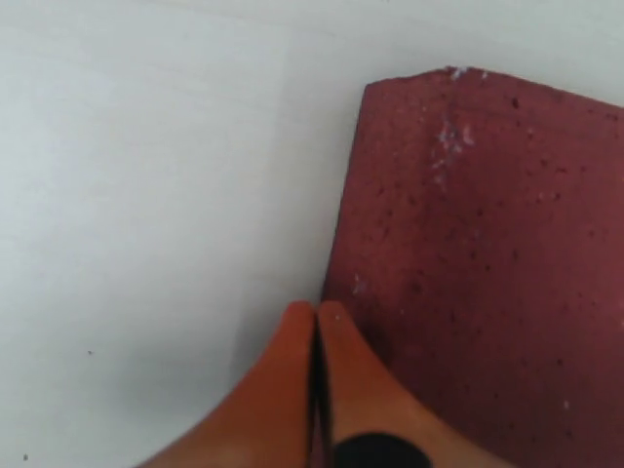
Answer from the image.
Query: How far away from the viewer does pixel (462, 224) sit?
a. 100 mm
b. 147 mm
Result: a.
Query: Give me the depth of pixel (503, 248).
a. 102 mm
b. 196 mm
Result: a.
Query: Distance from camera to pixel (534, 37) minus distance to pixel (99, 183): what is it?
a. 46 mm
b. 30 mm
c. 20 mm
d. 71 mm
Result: b.
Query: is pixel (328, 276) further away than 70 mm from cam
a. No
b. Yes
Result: b.
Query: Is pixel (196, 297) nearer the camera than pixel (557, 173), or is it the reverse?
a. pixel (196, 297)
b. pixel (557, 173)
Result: b.
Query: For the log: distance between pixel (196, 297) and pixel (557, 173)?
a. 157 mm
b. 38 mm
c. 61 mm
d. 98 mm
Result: d.
